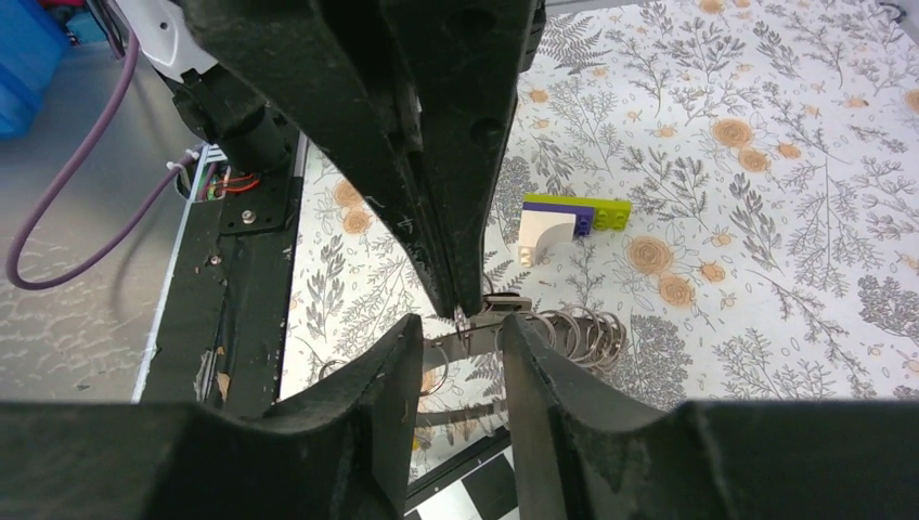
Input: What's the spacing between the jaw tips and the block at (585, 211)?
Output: 295 mm
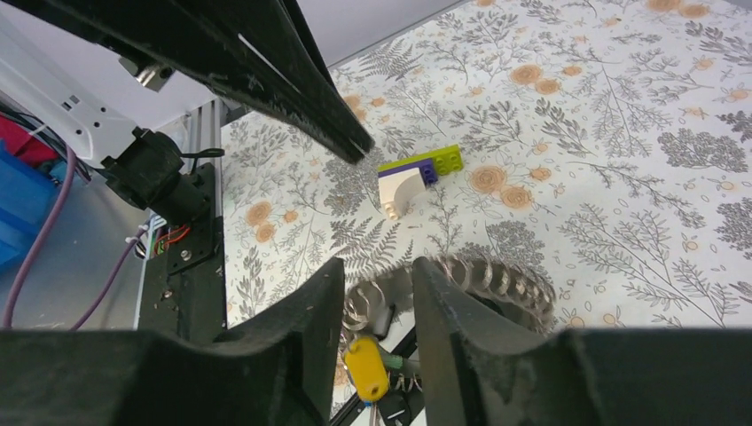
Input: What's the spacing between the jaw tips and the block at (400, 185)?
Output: 283 mm
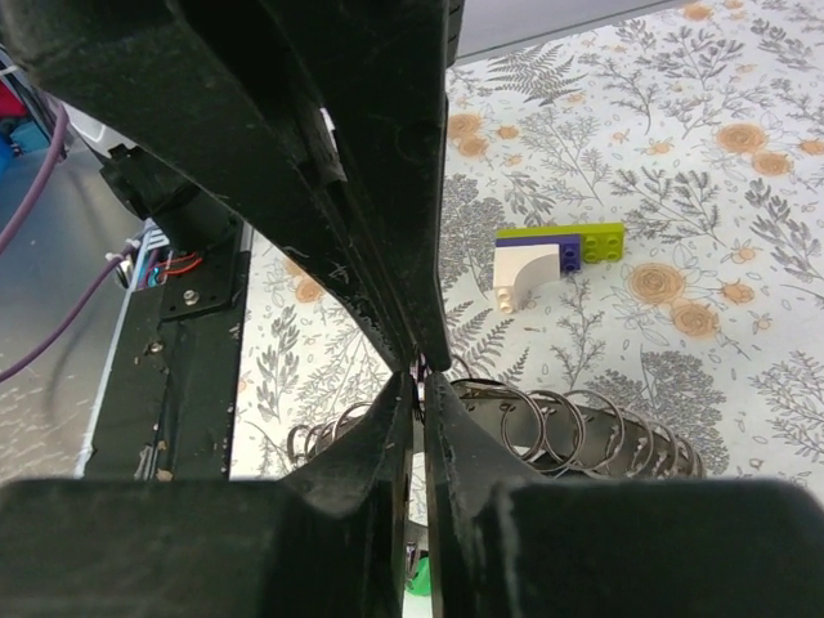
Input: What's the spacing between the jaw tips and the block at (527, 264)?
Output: 283 mm
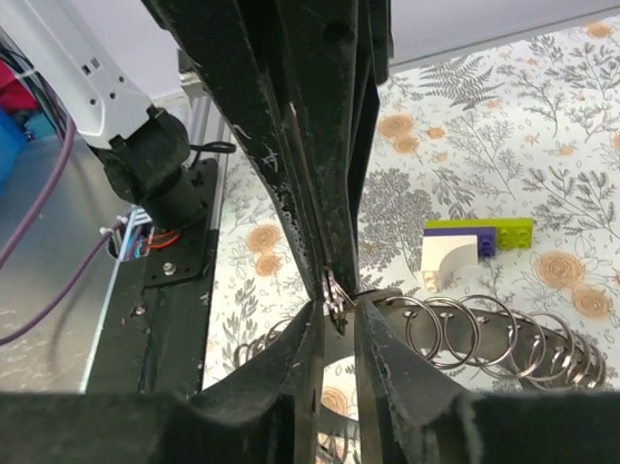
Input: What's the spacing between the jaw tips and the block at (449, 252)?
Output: 294 mm
